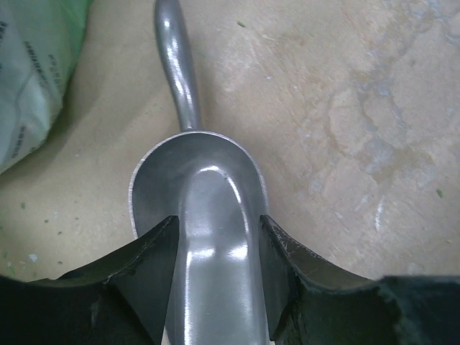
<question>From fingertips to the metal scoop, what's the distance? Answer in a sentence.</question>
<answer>Measured at the fingertips, my distance to the metal scoop is 4.9 cm.</answer>
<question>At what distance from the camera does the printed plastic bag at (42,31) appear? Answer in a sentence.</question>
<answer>The printed plastic bag is at a depth of 16.9 cm.</answer>
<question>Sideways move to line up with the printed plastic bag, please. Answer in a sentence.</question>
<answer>The side-to-side move that centers the gripper on the printed plastic bag is 10.8 cm left.</answer>
